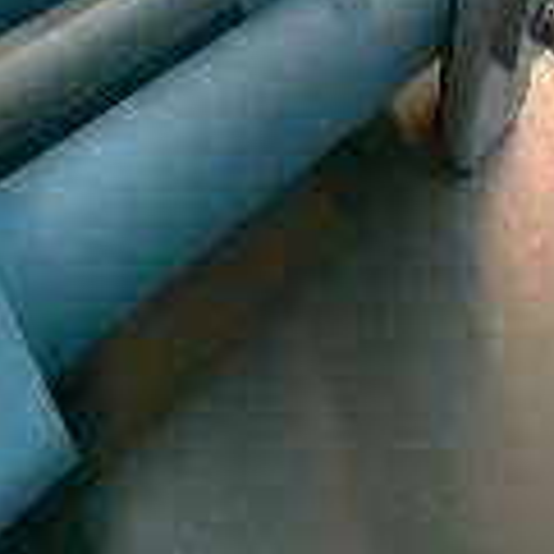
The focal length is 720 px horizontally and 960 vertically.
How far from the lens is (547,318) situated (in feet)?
0.394

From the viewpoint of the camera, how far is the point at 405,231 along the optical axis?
12.8 centimetres

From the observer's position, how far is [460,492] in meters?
0.108

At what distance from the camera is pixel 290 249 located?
12.7 cm

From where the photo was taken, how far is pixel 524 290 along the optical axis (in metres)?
0.122

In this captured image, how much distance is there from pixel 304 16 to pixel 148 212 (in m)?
0.035

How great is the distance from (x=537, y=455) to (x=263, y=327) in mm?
46

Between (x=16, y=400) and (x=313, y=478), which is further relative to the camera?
(x=313, y=478)

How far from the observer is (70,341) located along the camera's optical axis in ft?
0.326

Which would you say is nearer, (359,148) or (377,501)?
(377,501)

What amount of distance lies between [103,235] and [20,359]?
1.7 centimetres

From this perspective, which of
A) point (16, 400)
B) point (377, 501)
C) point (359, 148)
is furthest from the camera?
point (359, 148)

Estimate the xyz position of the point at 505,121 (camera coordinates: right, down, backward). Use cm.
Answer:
(4.4, -2.2, -13.3)

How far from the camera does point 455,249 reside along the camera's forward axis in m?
0.126

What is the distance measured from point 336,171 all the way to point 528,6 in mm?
42

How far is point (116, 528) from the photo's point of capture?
0.108m

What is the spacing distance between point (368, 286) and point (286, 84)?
0.031m

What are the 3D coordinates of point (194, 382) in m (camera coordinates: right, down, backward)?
(-0.013, 0.012, -0.117)

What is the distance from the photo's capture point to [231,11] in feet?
0.447

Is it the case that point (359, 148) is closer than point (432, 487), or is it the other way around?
point (432, 487)

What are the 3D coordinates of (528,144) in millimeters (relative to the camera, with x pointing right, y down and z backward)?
(50, -19, -136)

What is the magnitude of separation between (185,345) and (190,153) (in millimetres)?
27

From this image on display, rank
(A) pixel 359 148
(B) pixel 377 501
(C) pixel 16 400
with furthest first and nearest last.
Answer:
(A) pixel 359 148 → (B) pixel 377 501 → (C) pixel 16 400
